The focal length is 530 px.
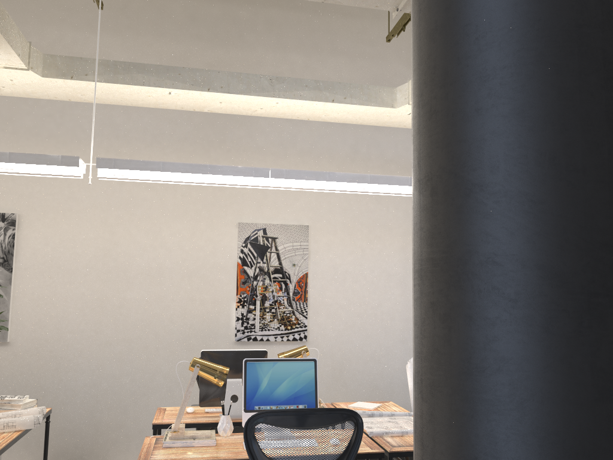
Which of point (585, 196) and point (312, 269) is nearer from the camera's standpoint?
point (585, 196)

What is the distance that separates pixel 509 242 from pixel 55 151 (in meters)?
5.03

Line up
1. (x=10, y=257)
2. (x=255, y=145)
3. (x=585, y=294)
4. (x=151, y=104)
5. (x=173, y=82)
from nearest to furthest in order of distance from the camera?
(x=585, y=294) → (x=173, y=82) → (x=151, y=104) → (x=10, y=257) → (x=255, y=145)

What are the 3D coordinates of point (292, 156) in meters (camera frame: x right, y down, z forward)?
(-0.15, -0.86, 5.58)

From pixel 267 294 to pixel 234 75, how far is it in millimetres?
2247

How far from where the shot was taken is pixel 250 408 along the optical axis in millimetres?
3300

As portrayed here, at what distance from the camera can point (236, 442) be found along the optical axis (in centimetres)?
321

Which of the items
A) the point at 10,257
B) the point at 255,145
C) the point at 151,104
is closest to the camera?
the point at 151,104

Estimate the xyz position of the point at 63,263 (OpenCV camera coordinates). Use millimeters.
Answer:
(-2303, 243, 5036)

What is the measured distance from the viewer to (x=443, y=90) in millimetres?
1159

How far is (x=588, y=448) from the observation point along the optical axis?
0.96m

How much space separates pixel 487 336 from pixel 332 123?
4891 millimetres

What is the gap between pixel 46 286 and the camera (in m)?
4.99

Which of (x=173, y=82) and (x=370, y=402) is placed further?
(x=370, y=402)

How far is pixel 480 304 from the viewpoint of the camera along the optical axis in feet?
3.45

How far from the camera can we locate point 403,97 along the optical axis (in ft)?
13.7

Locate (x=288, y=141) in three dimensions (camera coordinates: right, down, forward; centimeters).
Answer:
(-19, -102, 559)

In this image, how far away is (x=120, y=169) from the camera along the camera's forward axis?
3.67 m

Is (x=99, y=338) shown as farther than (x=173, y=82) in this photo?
Yes

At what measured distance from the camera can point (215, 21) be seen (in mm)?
5565

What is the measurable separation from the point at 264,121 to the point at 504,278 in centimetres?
479

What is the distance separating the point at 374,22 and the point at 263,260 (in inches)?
116

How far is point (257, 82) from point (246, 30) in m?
1.93
